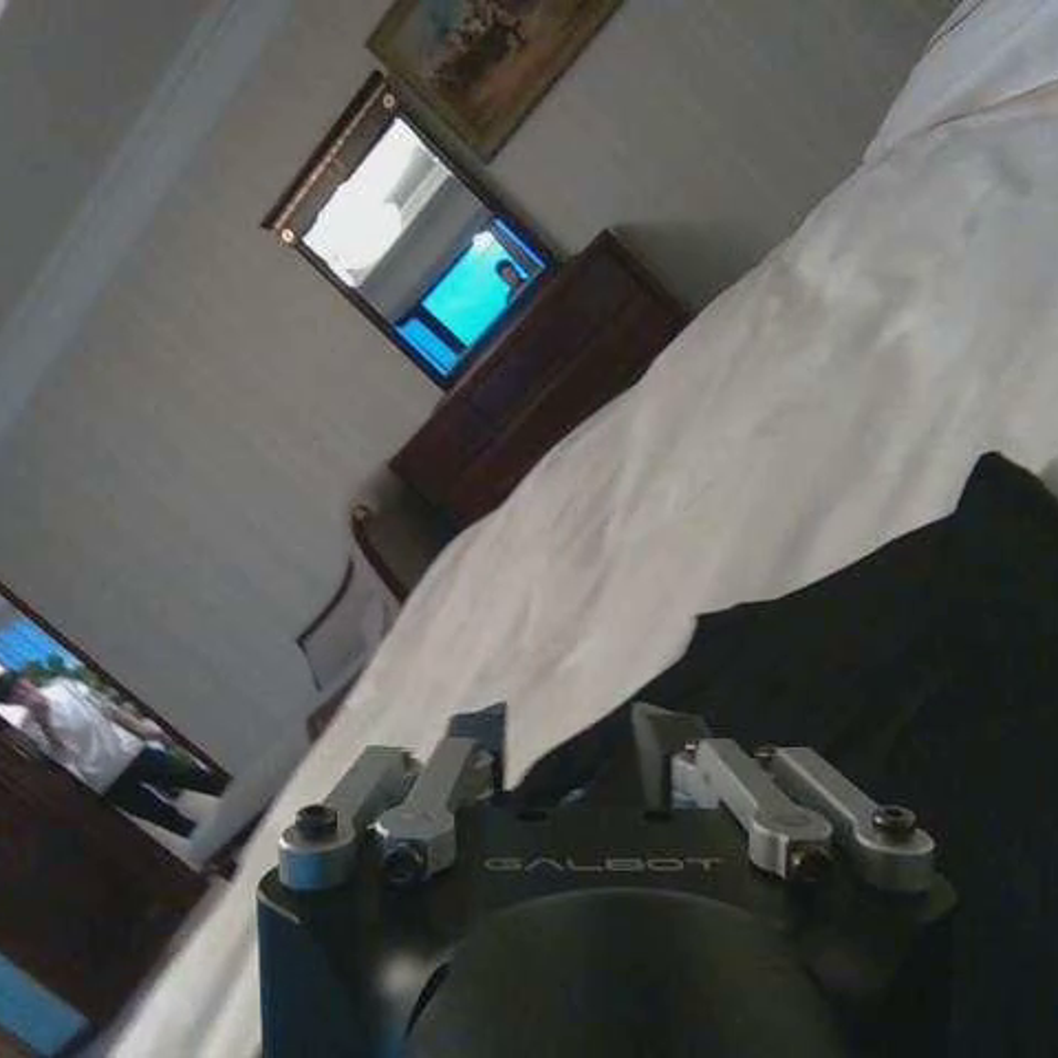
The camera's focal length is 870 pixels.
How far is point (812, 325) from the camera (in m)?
0.74
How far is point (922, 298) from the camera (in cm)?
57.2
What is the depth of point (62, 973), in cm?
413.0
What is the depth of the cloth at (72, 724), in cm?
457.6
